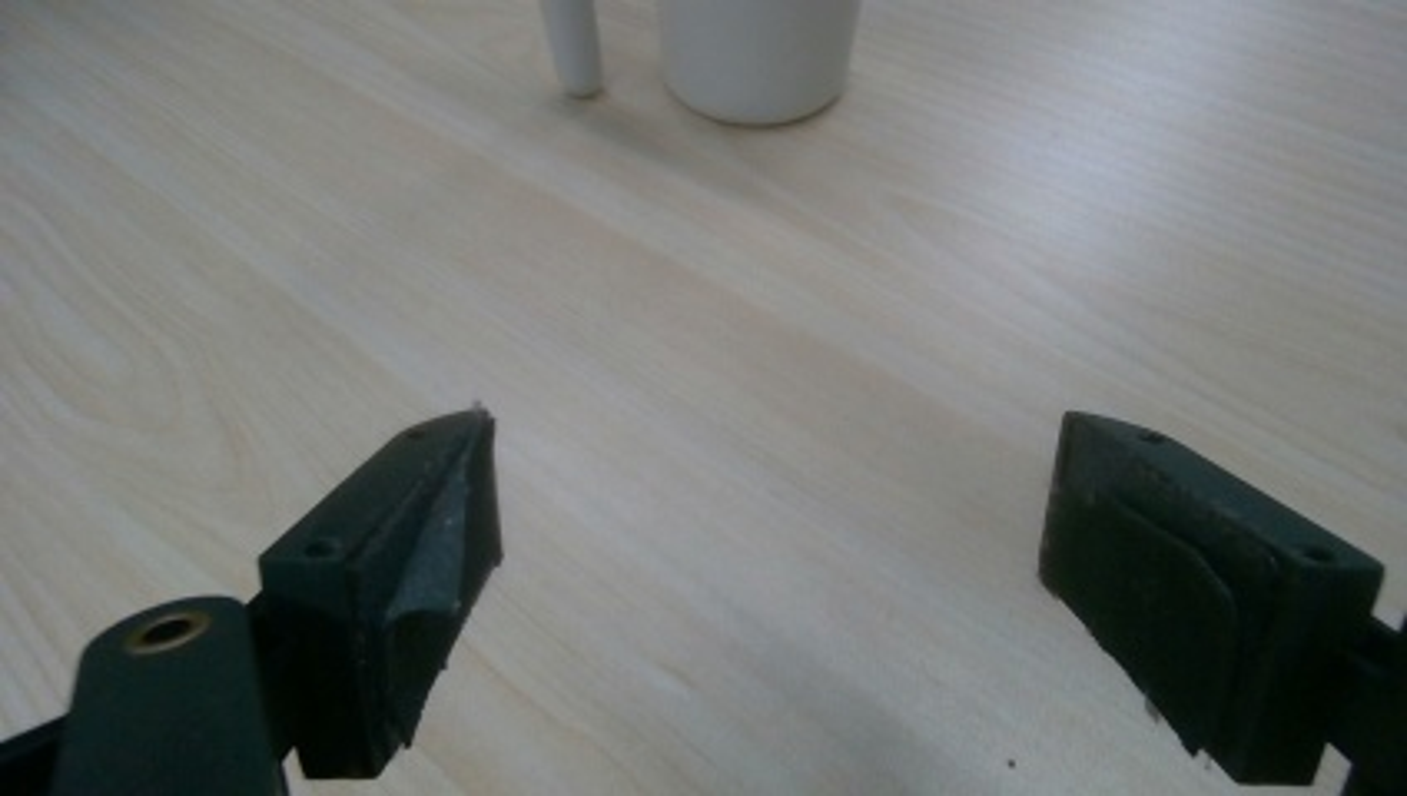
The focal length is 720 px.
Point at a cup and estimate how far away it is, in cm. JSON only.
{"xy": [758, 54], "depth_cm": 23.5}
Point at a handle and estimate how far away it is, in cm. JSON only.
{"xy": [572, 51], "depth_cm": 25.7}
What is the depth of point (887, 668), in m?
0.154
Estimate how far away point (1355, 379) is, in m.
0.194
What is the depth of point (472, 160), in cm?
25.4
